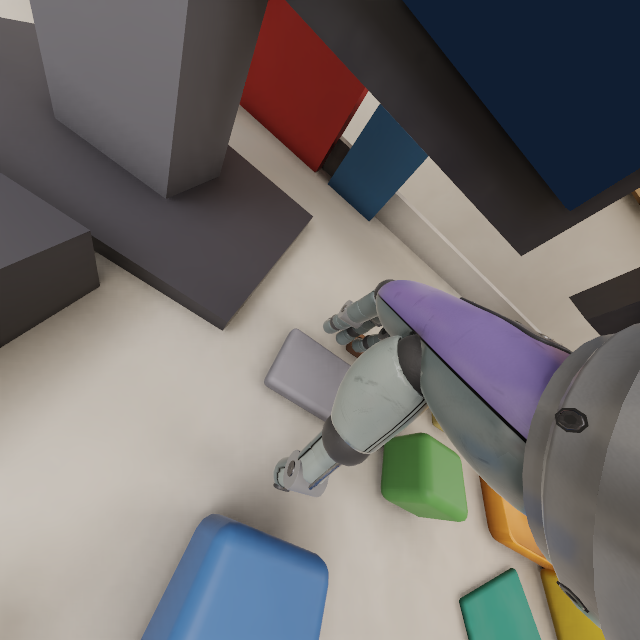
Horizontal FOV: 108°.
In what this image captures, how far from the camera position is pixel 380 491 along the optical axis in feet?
0.643

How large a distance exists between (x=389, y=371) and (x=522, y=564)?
0.354 meters

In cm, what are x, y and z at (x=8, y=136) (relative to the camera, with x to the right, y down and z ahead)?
(-20.6, -12.1, 15.3)

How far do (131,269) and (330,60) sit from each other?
0.412 metres

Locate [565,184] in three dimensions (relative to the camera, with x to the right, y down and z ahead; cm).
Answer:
(15.1, -8.3, 14.3)

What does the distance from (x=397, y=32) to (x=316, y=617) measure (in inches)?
11.62

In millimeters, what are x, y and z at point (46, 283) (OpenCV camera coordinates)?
(-138, -18, 117)

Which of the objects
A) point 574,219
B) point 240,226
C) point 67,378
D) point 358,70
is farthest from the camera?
point 240,226

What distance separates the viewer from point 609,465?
31 millimetres

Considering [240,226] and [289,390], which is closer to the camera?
[289,390]

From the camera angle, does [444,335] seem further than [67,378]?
No

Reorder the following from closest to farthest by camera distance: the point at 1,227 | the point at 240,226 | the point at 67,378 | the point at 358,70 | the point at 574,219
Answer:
the point at 1,227 → the point at 67,378 → the point at 358,70 → the point at 574,219 → the point at 240,226

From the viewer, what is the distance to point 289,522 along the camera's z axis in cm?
14.9

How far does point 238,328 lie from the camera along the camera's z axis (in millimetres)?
195

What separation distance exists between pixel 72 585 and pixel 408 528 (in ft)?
0.695

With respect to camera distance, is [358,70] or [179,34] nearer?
[179,34]

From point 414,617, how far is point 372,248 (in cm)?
42.8

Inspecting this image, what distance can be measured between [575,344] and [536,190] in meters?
1.669

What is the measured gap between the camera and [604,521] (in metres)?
0.030

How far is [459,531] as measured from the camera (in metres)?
0.222

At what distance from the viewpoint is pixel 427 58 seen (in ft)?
0.450

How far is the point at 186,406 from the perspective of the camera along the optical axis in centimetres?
14.9

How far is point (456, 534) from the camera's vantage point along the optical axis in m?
0.218
